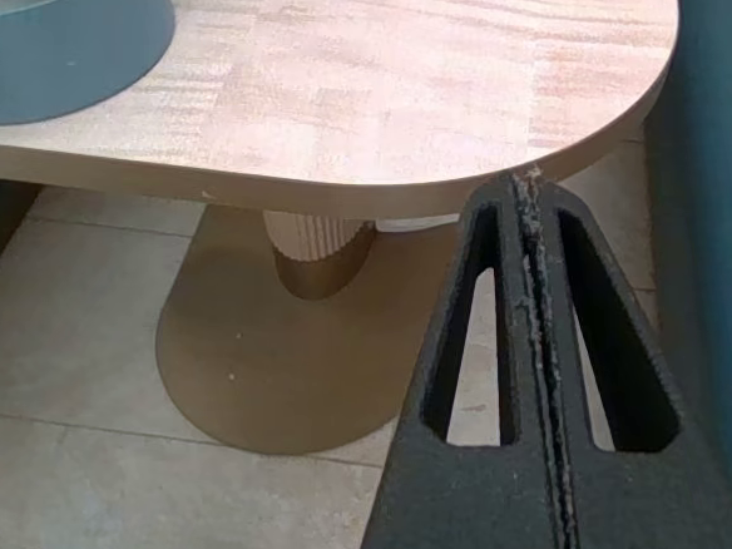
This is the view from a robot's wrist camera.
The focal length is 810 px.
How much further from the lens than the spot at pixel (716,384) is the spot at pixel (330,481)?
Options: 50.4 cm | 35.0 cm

35.0 cm

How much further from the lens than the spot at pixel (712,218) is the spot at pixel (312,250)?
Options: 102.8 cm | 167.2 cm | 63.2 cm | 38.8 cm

38.8 cm

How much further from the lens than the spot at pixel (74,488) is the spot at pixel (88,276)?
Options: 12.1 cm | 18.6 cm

18.6 cm

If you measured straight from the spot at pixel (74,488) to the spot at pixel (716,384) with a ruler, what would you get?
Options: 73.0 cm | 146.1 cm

73.0 cm

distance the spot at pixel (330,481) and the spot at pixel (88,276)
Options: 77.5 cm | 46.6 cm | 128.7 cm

46.6 cm

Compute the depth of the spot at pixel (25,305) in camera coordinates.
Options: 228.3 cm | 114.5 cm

114.5 cm

